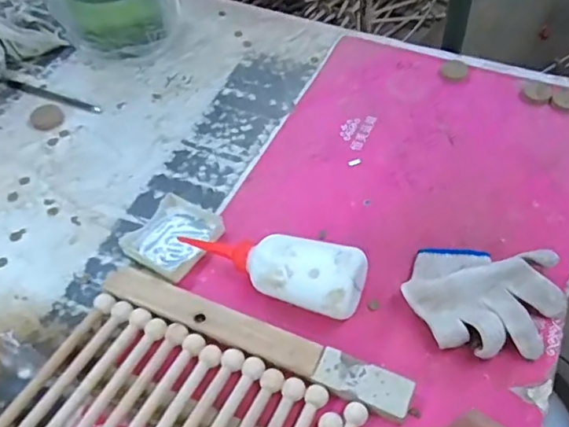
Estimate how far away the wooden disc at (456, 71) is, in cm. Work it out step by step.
Endpoints: (439, 70), (468, 70)
True size ≈ 3.8 cm
Size in the image = 468 − 439 = 29 px
Focal length ≈ 530 px
Distance from the camera = focal length × true size / size in the image = 530 × 3.8 / 29 = 69.4 cm
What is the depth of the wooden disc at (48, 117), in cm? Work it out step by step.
Endpoints: (29, 117), (64, 117)
True size ≈ 4.2 cm
Size in the image = 64 − 29 = 35 px
Distance from the camera = focal length × true size / size in the image = 530 × 4.2 / 35 = 63.6 cm
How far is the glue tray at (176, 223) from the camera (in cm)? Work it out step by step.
Endpoints: (198, 205), (143, 266)
True size ≈ 8.2 cm
Size in the image = √((198 − 143)² + (266 − 205)²) = 82 px
Distance from the camera = focal length × true size / size in the image = 530 × 8.2 / 82 = 53.0 cm
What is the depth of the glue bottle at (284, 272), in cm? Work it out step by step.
Endpoints: (178, 239), (366, 276)
True size ≈ 17.4 cm
Size in the image = √((366 − 178)² + (276 − 239)²) = 192 px
Distance from the camera = focal length × true size / size in the image = 530 × 17.4 / 192 = 48.0 cm
